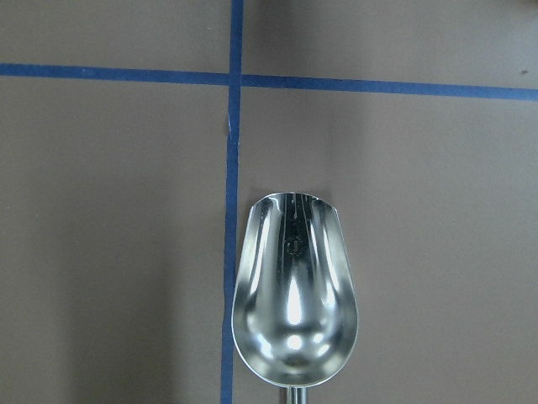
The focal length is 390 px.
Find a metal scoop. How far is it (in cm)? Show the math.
Position in the image: (294, 311)
Edges: (234, 298), (354, 298)
Size in pixels = 354 - 234 = 120 px
True size ~ 10.0 cm
Distance = focal length * true size / size in pixels = 390 * 10.0 / 120 = 32.5 cm
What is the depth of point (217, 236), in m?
0.332
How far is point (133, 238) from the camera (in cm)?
32.6
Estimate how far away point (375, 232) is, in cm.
34.5
